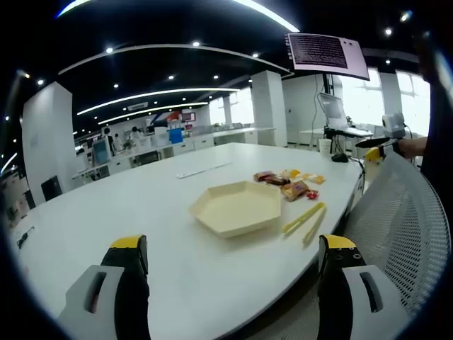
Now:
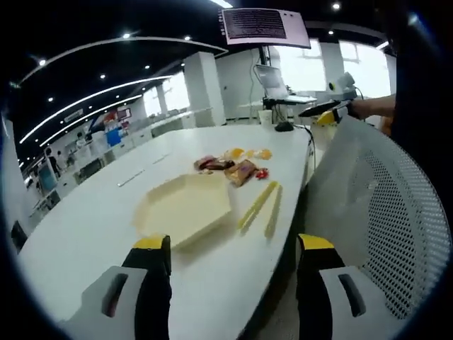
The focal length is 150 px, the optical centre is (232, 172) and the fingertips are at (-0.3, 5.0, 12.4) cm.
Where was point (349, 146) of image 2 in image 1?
[388, 180]
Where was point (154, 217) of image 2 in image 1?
[213, 209]
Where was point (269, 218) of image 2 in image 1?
[310, 230]
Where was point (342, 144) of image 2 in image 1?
[384, 178]
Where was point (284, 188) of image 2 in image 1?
[329, 210]
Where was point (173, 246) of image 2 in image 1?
[219, 234]
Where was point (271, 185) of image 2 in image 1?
[318, 205]
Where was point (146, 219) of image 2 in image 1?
[204, 210]
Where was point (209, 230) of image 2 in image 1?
[257, 228]
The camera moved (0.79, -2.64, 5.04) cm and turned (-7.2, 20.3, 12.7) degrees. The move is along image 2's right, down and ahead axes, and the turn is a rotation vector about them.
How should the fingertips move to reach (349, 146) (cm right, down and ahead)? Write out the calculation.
In image 1: (388, 180)
Lens distortion: too large to triangulate
Depth ≈ 20.5 cm
Right of the camera ≈ 20.9 cm
Down from the camera ≈ -4.6 cm
Offset = (right, down, depth) - fingertips = (20.9, -4.6, 20.5) - (-0.3, 5.0, 12.4) = (21.2, -9.6, 8.1) cm
Between the fingers? no
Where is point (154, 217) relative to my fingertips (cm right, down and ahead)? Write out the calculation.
In image 1: (213, 209)
Lens distortion: too large to triangulate
Depth ≈ 27.9 cm
Right of the camera ≈ -16.7 cm
Down from the camera ≈ 9.8 cm
Offset = (right, down, depth) - fingertips = (-16.7, 9.8, 27.9) - (-0.3, 5.0, 12.4) = (-16.4, 4.8, 15.5) cm
Between the fingers? no
